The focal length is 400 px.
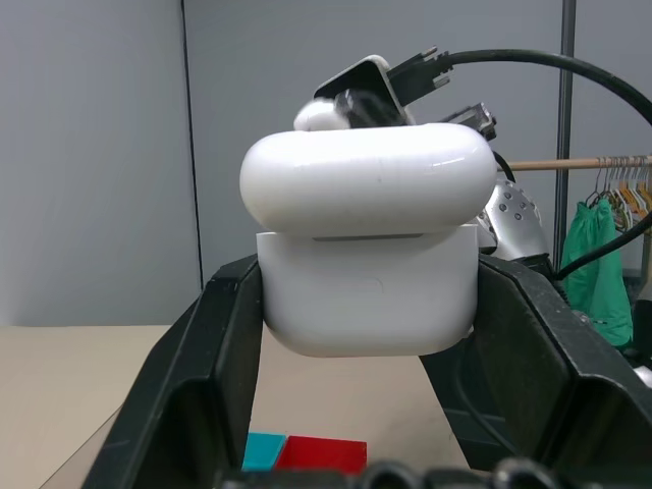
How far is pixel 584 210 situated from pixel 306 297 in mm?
992

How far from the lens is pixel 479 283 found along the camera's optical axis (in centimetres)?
9.2

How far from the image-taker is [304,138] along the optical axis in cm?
8.0

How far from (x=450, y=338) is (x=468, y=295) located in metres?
0.01

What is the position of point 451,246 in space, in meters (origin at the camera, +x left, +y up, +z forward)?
(-0.027, 0.000, 0.085)

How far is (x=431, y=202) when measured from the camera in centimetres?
7.5

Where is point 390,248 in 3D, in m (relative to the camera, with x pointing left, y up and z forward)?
(-0.014, 0.000, 0.085)

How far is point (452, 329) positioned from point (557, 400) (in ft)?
0.09

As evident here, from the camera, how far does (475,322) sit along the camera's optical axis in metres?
0.10

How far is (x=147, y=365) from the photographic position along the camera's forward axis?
0.06 m

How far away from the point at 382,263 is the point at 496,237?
20.3cm

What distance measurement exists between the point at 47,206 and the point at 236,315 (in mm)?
977

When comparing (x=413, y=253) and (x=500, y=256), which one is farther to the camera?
(x=500, y=256)

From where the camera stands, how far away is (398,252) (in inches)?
3.36

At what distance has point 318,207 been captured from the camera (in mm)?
76

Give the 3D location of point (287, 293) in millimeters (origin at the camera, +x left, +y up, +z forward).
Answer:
(9, -11, 89)

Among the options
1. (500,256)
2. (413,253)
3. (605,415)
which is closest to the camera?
(605,415)

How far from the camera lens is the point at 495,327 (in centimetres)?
8.3

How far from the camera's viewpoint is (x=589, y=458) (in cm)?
6.2

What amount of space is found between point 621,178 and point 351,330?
973 millimetres

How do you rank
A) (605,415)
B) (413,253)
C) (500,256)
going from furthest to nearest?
(500,256) → (413,253) → (605,415)

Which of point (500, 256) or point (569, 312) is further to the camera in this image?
point (500, 256)
